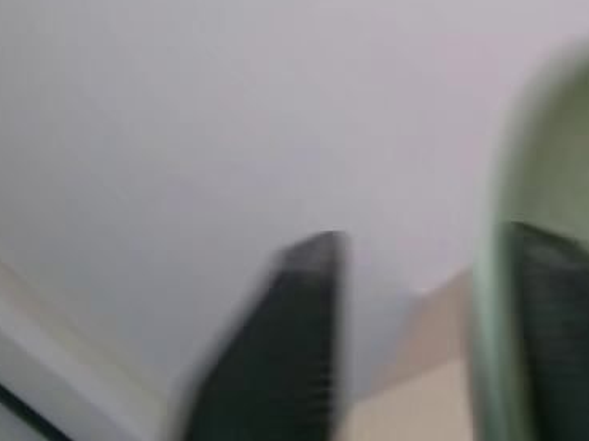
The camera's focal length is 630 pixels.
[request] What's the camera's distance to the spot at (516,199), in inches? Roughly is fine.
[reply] about 4 in
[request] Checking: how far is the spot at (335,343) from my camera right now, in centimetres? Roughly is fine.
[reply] about 7 cm
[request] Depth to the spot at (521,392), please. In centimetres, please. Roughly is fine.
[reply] about 7 cm
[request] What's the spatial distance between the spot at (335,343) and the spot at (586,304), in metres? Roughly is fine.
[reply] about 0.03 m
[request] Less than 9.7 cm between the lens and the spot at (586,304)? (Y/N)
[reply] Y
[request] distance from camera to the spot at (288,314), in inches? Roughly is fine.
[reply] about 3 in
